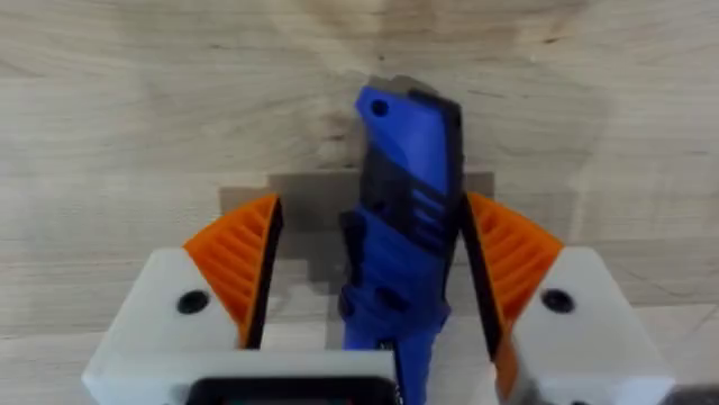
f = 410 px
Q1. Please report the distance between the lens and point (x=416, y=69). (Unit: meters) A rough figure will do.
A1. Maybe 0.20 meters.

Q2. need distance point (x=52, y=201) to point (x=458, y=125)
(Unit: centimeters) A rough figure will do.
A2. Roughly 21 centimeters.

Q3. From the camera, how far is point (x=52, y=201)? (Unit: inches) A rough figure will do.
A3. That's 8 inches.

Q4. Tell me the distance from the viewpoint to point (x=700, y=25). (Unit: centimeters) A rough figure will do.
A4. It's roughly 20 centimeters from the lens.

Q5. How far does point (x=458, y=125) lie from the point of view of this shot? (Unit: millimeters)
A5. Somewhere near 187 millimeters.

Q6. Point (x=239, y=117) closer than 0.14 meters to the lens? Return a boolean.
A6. false

